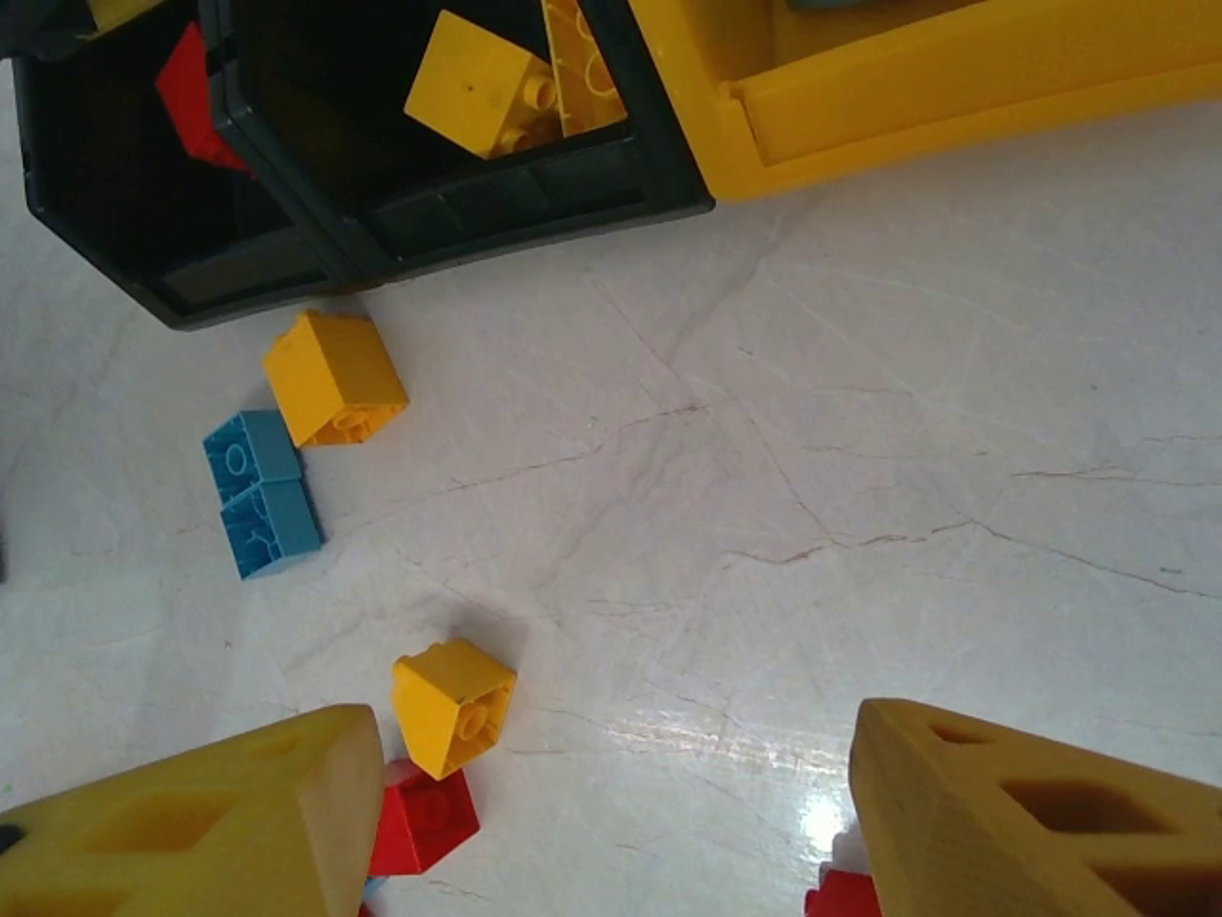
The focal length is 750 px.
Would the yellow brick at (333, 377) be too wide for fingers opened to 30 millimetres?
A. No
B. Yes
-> B.
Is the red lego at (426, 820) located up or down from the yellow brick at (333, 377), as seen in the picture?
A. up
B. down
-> B.
